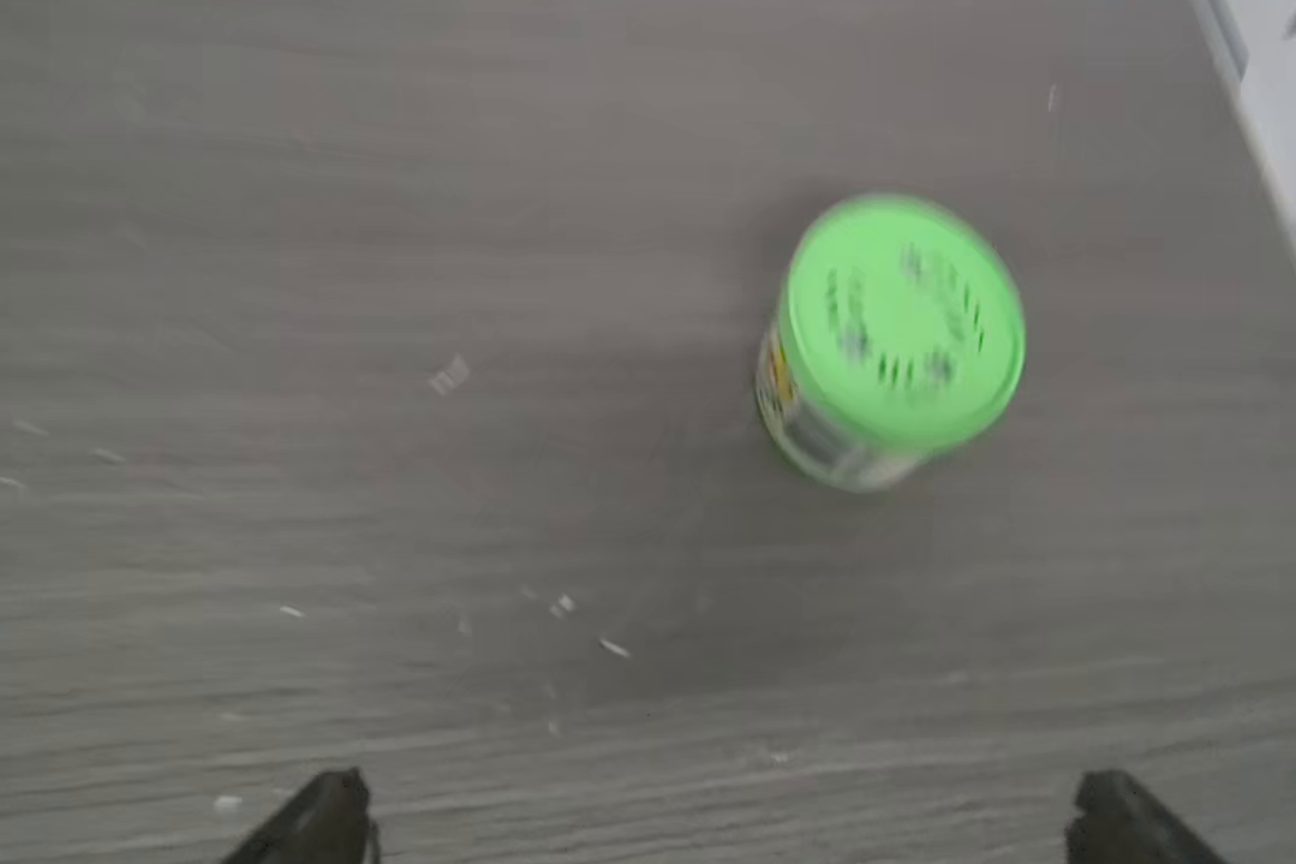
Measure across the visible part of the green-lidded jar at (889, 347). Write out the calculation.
Actual span ≈ 7.2 cm
Opposite edges: (773, 307), (1015, 391)
Span in the image = √((1015 − 773)² + (391 − 307)²) = 256 px
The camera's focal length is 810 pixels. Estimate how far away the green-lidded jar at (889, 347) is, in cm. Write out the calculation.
Depth = focal length × actual span ÷ span in the image = 810 × 7.2 ÷ 256 = 22.8 cm
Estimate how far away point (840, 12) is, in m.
0.357
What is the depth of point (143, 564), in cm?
21.8
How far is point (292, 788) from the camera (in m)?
0.203
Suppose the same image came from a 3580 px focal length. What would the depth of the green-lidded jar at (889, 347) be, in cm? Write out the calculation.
Depth = focal length × actual span ÷ span in the image = 3580 × 7.2 ÷ 256 = 100.7 cm
